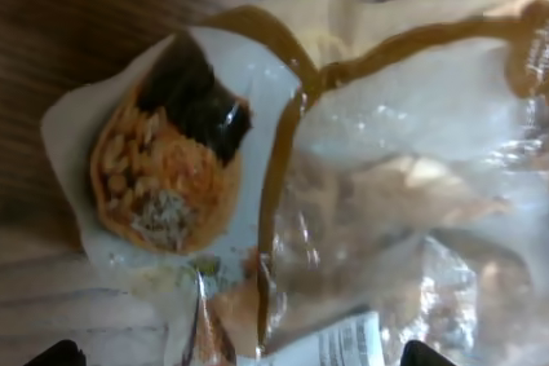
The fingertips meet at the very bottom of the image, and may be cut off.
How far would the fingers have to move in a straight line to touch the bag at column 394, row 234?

Distance is 50 millimeters.

